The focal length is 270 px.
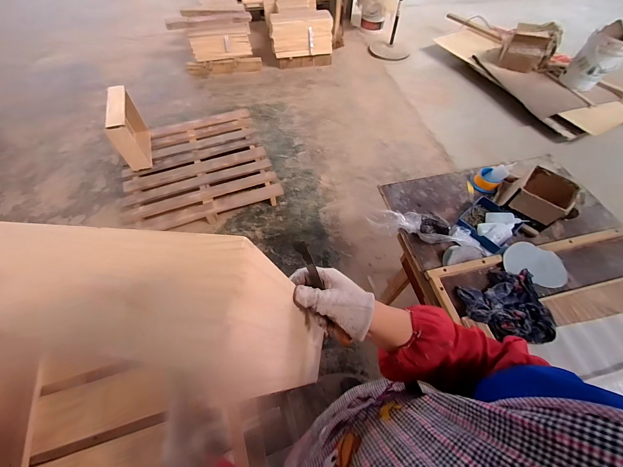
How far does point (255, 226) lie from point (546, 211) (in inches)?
54.60

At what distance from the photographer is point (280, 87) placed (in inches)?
100.36

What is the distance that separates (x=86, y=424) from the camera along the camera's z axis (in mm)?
524

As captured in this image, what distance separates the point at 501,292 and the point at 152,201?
1.850 m

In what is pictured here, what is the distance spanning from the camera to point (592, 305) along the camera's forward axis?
2.213 ft

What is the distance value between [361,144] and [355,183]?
1.058 ft

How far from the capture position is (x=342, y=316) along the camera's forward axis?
331 millimetres

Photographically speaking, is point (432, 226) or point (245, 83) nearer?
point (432, 226)

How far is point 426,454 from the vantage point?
0.809 feet

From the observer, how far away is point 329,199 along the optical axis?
1.858 m

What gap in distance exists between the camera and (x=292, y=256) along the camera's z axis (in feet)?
5.209

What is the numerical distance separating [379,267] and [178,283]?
4.953 feet

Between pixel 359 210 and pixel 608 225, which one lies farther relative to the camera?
pixel 359 210

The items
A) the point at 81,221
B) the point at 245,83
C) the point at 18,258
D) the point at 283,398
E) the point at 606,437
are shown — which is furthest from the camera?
the point at 245,83

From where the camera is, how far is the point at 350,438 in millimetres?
320

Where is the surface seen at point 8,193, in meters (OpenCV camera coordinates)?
(-2.017, -0.269, 1.778)

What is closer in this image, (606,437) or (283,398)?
(606,437)

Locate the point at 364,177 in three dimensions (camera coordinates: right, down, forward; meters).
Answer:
(0.389, -0.414, 1.955)

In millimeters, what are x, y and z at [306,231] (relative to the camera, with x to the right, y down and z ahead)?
(-34, -12, 1678)

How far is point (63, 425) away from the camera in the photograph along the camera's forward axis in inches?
20.28

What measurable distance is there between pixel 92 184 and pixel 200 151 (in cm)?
80.2

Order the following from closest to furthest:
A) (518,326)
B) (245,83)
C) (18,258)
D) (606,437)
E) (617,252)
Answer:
(606,437), (18,258), (518,326), (617,252), (245,83)

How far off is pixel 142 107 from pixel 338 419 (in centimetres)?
261.6
